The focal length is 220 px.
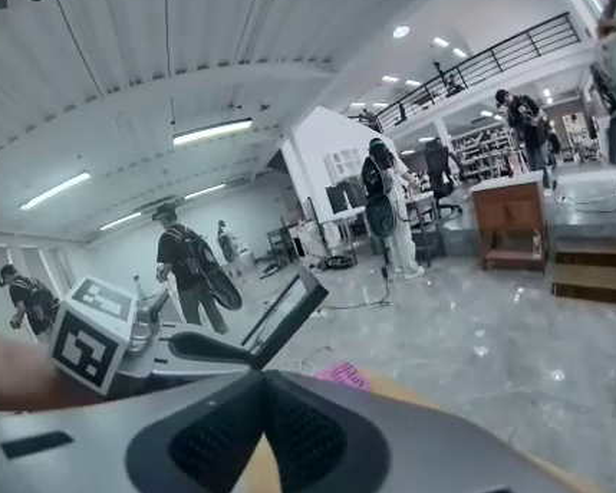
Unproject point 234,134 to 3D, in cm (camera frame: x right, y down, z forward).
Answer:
(-136.9, -225.5, 387.5)

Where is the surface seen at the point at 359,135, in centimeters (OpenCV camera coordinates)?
(140.9, -286.0, 542.2)

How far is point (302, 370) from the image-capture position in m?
1.427

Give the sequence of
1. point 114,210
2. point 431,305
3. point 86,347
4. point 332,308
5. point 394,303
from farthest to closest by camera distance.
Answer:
point 114,210, point 332,308, point 394,303, point 431,305, point 86,347

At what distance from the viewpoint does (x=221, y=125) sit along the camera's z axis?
2.704 meters

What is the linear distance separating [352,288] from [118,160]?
156.46 inches

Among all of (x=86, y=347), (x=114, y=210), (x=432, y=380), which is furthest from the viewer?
(x=114, y=210)

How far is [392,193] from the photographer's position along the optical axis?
7.584 ft

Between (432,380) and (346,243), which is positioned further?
(346,243)

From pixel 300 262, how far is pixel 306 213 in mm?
1072

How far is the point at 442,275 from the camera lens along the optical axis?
7.086ft

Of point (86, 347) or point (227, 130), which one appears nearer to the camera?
point (86, 347)

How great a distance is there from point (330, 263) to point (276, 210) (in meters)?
1.943

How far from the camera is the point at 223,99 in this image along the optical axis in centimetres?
257.9

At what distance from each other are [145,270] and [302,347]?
13.095ft

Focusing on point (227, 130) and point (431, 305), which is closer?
point (431, 305)

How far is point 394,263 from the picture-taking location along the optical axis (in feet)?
8.481

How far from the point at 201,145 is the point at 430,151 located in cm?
389.0

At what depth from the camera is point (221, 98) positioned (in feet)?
8.330

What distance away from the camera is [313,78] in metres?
2.650

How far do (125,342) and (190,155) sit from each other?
14.996 feet

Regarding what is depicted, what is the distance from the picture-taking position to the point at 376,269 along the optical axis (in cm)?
296.8

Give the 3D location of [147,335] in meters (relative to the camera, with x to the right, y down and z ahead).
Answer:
(-0.146, 0.083, 0.154)
